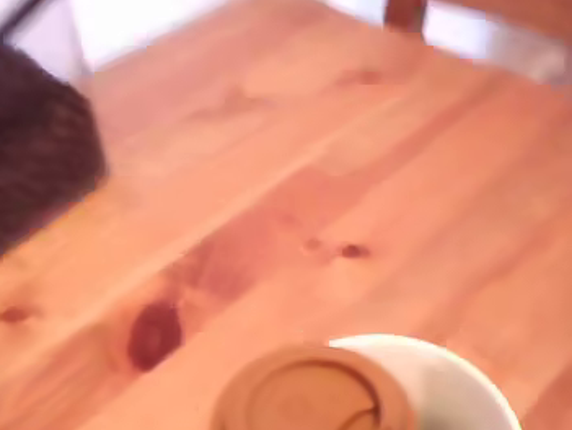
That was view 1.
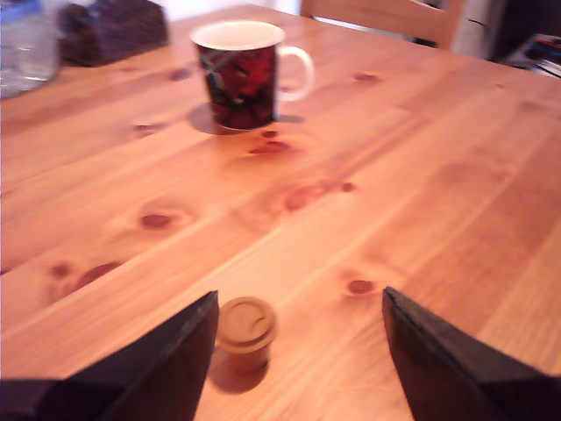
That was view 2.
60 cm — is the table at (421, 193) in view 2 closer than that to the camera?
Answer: Yes
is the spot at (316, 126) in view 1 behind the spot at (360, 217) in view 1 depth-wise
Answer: Yes
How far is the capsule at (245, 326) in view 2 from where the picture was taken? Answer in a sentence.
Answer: Measured from the camera, the capsule at (245, 326) in view 2 is 18.3 cm away.
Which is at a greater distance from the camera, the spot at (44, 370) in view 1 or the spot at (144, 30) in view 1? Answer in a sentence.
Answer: When the spot at (44, 370) in view 1 and the spot at (144, 30) in view 1 are compared by camera distance, the farther is the spot at (144, 30) in view 1.
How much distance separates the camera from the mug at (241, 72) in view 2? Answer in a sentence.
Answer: The z-distance from the camera to the mug at (241, 72) in view 2 is 34.9 cm.
